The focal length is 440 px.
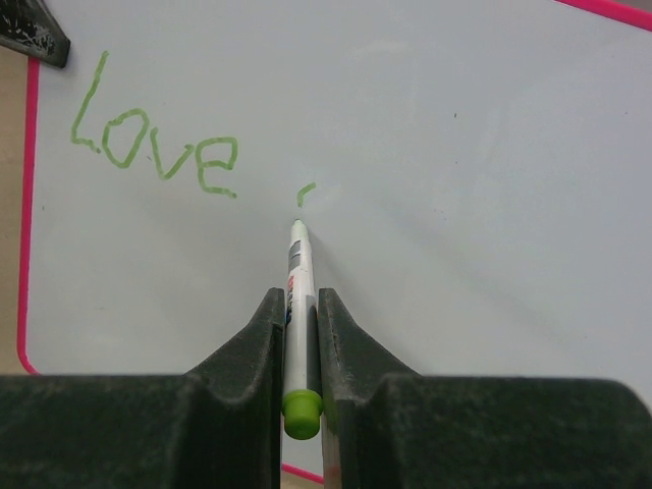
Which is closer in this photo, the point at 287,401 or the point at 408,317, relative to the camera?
the point at 287,401

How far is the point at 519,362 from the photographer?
0.785 feet

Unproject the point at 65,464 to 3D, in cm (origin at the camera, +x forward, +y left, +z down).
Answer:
(3.0, 1.8, 1.5)

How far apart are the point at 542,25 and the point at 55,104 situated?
22.8cm

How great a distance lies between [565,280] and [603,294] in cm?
2.0

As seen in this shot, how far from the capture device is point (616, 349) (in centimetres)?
23.0

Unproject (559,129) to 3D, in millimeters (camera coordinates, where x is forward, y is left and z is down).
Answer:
(198, -103, -50)

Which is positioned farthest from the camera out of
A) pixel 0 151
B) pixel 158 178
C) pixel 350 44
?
pixel 0 151

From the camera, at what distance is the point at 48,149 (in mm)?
224

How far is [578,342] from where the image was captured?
23.1cm

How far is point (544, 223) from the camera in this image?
0.212m

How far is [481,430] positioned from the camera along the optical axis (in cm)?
3.2

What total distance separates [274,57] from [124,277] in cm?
14.5

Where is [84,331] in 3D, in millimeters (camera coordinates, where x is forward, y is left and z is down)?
(262, 148, 53)

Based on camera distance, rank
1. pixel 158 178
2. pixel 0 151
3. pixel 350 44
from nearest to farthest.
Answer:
pixel 350 44 < pixel 158 178 < pixel 0 151

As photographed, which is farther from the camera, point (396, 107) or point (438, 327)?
point (438, 327)

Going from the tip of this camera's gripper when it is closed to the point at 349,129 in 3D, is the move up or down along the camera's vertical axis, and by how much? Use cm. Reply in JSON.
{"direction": "up", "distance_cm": 7.1}

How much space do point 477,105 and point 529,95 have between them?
0.022 metres

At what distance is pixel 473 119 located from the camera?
20.1 centimetres

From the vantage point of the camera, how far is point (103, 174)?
0.226m

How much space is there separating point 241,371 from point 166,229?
0.173m

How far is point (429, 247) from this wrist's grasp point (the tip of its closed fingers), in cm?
9.6

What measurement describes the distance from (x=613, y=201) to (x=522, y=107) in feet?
0.201

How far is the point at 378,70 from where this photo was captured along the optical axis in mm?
198

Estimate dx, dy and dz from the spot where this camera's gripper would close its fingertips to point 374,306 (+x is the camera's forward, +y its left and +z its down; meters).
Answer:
(0.088, -0.033, 0.015)

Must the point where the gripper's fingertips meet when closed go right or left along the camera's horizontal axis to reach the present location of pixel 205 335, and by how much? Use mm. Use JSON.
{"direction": "left", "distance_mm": 63}

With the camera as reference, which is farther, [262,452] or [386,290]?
[386,290]
